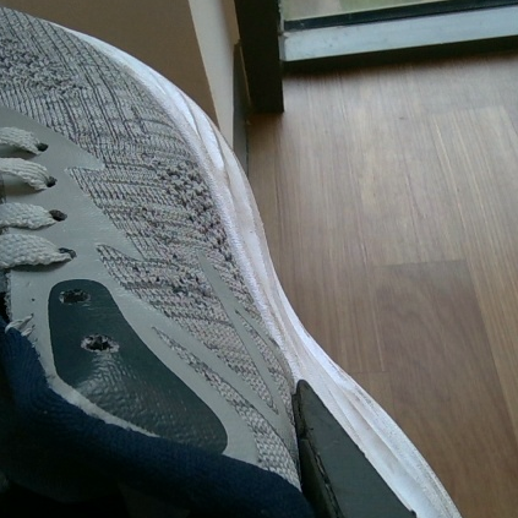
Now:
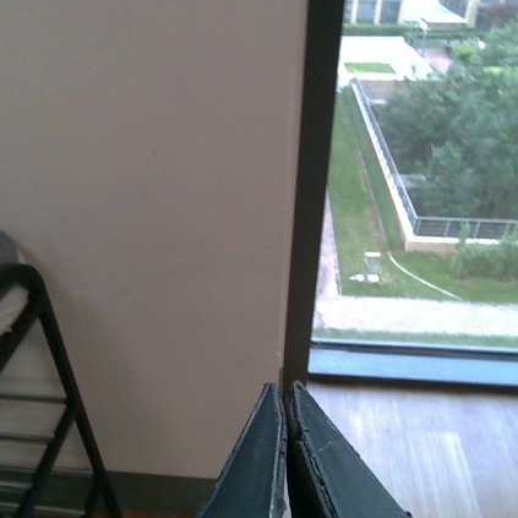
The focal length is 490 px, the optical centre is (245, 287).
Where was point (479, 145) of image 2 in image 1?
out of view
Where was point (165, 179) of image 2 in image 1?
out of view
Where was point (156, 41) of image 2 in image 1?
out of view
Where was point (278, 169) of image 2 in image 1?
out of view
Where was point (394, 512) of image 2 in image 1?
on the gripper
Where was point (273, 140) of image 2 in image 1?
out of view
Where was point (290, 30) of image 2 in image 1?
out of view
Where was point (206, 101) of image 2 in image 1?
out of view
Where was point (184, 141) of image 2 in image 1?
out of view
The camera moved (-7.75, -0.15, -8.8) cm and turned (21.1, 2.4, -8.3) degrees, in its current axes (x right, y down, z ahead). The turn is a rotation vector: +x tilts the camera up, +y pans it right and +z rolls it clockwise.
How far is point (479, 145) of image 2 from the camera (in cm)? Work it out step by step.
In image 1: out of view, so can't triangulate
Depth: about 83.5 cm
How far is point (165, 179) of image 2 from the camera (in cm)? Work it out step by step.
In image 1: out of view, so can't triangulate
Depth: about 47.3 cm
